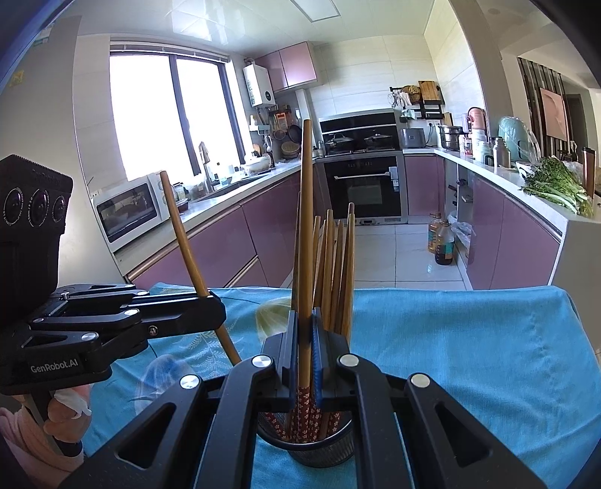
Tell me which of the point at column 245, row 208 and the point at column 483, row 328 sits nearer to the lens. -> the point at column 483, row 328
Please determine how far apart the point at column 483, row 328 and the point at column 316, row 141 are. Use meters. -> ~2.80 metres
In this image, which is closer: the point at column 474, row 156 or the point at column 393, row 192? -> the point at column 474, row 156
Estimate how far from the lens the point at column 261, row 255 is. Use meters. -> ~1.37 metres
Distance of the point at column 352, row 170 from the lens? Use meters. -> ~2.20 metres
